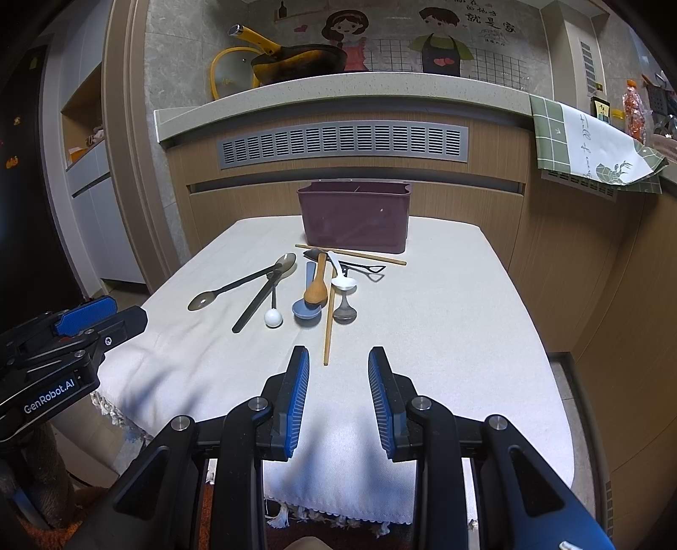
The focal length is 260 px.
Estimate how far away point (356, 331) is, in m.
0.291
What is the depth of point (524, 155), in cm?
40.9
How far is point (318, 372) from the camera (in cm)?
24.6
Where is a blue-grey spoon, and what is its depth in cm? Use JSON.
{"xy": [306, 311], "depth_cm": 30.3}
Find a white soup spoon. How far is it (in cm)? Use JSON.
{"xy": [344, 281], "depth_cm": 35.5}
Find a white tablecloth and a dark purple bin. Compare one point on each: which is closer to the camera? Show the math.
White tablecloth: at (444, 339), depth ≈ 26.7 cm
Dark purple bin: at (354, 220), depth ≈ 41.7 cm
Compare the depths: 26.7 < 41.7
Closer to the camera: white tablecloth
